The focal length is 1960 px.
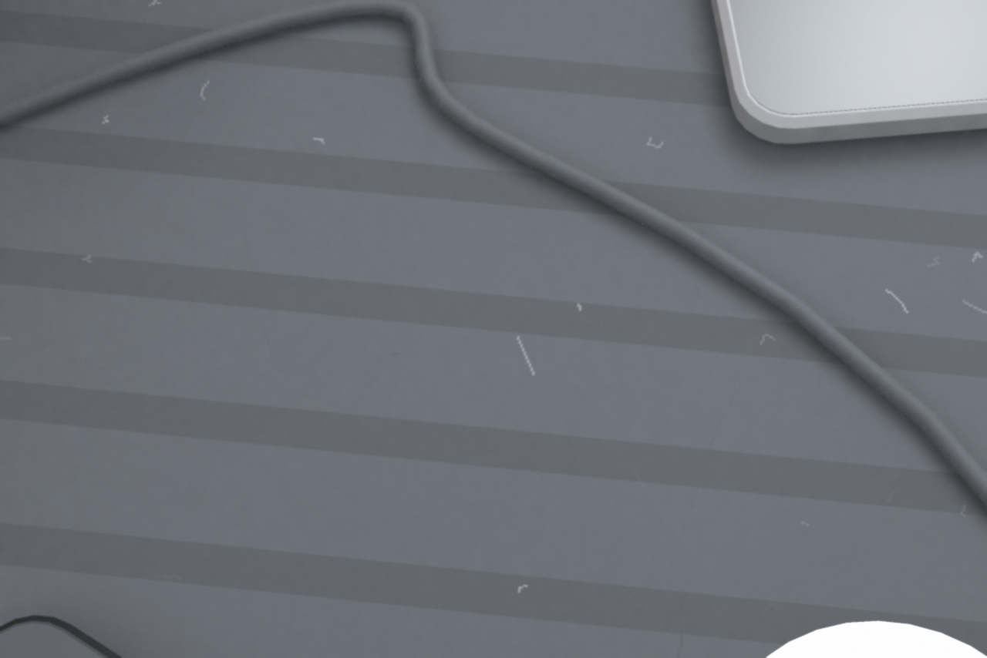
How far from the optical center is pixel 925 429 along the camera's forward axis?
33.6cm

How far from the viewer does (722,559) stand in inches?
12.84

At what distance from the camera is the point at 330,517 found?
1.081 feet

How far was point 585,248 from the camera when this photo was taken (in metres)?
0.355

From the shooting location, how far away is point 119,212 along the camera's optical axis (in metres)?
0.358

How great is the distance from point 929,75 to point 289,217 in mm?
122

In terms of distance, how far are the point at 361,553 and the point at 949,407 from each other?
105 millimetres

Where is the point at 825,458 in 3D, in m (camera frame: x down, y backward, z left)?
(0.022, -0.335, -0.057)

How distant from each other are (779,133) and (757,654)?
100 millimetres

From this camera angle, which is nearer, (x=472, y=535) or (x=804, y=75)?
(x=472, y=535)

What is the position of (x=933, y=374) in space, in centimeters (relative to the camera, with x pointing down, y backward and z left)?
(0.8, -34.4, -7.7)

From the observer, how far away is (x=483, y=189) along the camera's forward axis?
361 mm

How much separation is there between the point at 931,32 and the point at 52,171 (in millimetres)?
166

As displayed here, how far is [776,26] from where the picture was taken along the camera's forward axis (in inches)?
14.56

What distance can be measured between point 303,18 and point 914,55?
11.6 cm

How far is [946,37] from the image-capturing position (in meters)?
0.369

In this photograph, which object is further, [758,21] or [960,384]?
[758,21]

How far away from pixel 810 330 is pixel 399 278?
0.074 meters

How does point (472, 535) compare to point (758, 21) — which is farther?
point (758, 21)

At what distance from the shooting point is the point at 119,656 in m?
0.310

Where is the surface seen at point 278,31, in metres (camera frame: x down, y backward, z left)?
(-0.057, -0.378, 0.042)
